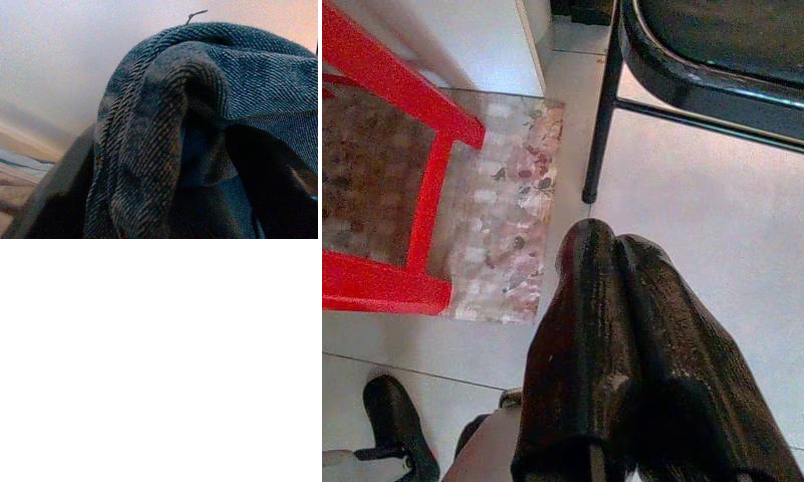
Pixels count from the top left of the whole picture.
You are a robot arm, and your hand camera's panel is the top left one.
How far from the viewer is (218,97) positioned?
0.216 ft

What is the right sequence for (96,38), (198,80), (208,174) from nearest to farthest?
1. (198,80)
2. (208,174)
3. (96,38)

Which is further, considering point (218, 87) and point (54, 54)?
point (54, 54)

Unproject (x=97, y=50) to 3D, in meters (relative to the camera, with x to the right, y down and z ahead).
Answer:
(-0.096, -0.103, 0.305)

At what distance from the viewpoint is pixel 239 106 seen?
0.072m

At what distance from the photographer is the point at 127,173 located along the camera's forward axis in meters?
0.060

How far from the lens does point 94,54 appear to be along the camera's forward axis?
308mm

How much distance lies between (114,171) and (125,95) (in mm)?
24

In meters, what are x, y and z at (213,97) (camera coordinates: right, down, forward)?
(0.017, -0.007, 0.065)

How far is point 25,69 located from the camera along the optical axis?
30.6cm

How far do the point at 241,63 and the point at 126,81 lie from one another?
0.039 metres

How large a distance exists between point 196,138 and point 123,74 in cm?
5.7

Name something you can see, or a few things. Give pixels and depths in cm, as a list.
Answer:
- jeans [164, 124]: 5.7 cm

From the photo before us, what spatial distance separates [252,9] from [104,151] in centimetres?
33.7

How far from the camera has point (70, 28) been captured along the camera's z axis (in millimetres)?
279

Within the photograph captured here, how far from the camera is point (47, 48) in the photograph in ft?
0.954

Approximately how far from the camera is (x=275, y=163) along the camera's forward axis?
0.070 metres

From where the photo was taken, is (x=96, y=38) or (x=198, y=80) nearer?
(x=198, y=80)
